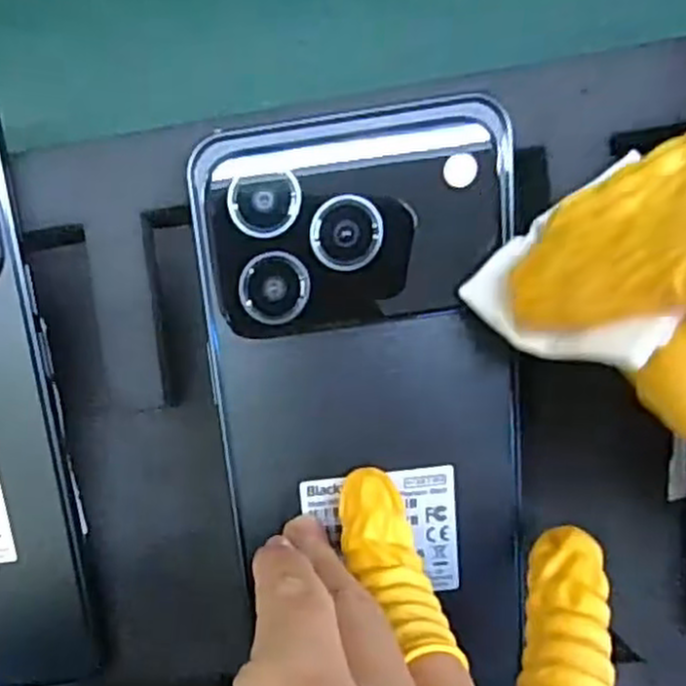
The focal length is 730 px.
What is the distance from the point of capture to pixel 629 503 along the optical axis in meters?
0.22

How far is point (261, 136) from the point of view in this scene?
0.18 meters

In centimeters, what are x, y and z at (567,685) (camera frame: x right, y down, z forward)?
(4.4, 6.9, 14.5)

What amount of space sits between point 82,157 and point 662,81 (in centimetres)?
13.9

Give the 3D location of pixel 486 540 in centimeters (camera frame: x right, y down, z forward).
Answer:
(3.7, 5.5, 19.8)

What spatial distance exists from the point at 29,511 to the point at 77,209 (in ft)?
0.27

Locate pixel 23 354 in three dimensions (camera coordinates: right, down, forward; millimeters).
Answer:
(-82, 4, 177)

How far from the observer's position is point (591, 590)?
0.17 meters

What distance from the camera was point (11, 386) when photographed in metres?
0.18

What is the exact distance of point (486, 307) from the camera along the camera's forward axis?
179 mm

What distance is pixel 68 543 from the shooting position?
0.19 m

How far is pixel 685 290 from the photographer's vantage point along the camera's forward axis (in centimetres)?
14.1

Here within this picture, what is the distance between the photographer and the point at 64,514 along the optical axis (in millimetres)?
185

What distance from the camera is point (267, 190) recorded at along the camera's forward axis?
0.591 ft
